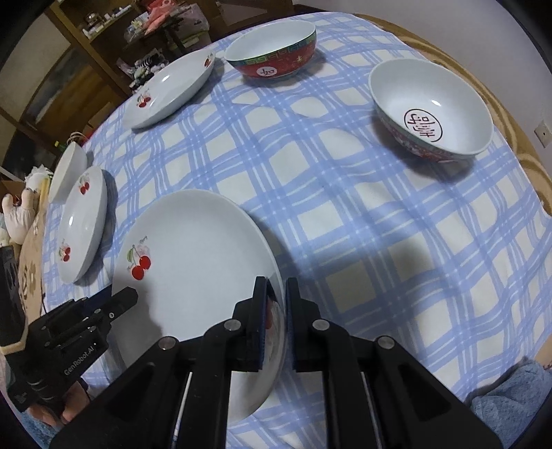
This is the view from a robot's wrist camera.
What's the z-distance of pixel (440, 251) from the camera? In inches, please. Roughly is fine. -> 5in
From where the camera sits, does pixel (184, 146) lie nearer than pixel (122, 293)? -> No
Camera-wise, pixel (155, 129) or pixel (431, 189), which is closer? -> Pixel (431, 189)
How far away from the viewer does pixel (312, 211) sit? In inches, please. Roughly is fine. -> 6in
How much distance separates the camera from pixel (222, 55)? In inches, please. Roughly is fine. -> 10in
Estimate how far pixel (440, 251) lies from pixel (122, 293) in the physical scene. In inches, please. Roughly is fine. -> 10in
